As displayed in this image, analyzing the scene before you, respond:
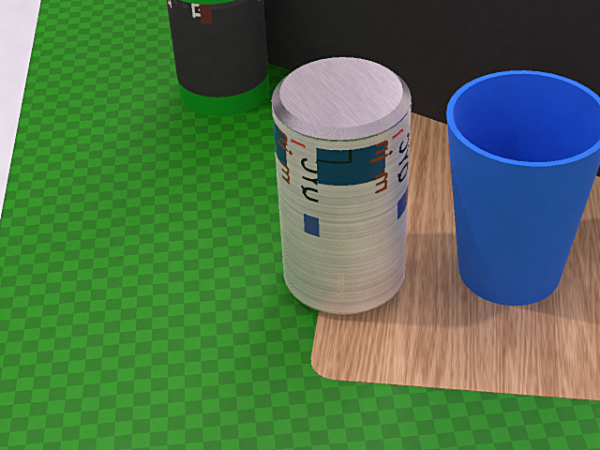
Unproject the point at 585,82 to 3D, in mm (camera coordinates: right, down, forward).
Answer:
(162, -81, 605)

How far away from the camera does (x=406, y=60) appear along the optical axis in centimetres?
67.2

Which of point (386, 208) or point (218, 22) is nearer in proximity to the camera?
point (386, 208)

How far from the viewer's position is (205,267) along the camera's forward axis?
59.3 cm

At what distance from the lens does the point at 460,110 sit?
1.751 feet

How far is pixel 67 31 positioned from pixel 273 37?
16.6 centimetres

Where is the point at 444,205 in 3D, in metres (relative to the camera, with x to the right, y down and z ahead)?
(0.085, -0.011, 0.624)

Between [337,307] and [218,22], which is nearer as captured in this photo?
[337,307]

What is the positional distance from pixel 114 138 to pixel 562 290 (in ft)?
0.98

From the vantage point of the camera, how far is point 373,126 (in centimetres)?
48.2

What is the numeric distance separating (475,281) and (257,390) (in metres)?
0.13

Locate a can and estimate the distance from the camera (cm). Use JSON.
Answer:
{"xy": [342, 183], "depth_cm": 49.7}

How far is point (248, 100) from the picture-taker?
2.296 ft

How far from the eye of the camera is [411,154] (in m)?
0.66

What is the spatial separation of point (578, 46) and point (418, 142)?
12.1cm

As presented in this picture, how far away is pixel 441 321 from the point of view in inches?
21.86

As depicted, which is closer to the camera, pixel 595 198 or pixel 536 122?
pixel 536 122

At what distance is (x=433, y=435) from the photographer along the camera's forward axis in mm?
501
